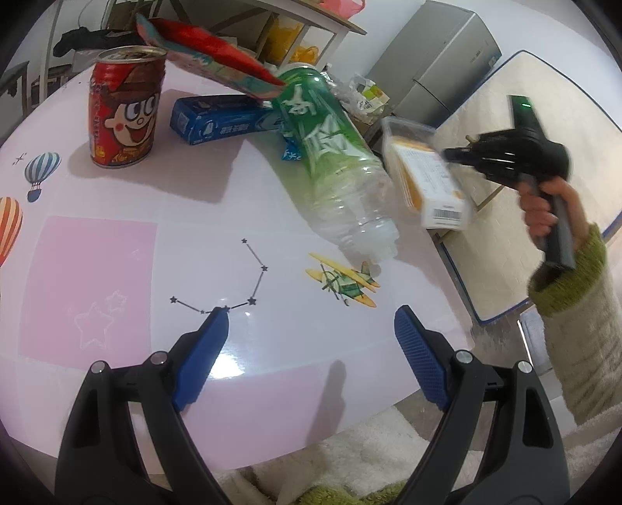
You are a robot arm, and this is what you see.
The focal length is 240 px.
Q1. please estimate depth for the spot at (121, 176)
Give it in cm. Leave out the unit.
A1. 14

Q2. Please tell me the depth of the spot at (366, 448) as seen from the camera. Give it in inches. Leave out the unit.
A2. 5

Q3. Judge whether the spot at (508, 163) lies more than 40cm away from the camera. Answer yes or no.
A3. No

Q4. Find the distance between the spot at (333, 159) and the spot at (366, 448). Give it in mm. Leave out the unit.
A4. 236

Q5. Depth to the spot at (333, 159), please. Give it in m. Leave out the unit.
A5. 0.19

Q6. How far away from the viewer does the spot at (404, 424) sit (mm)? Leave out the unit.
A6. 151

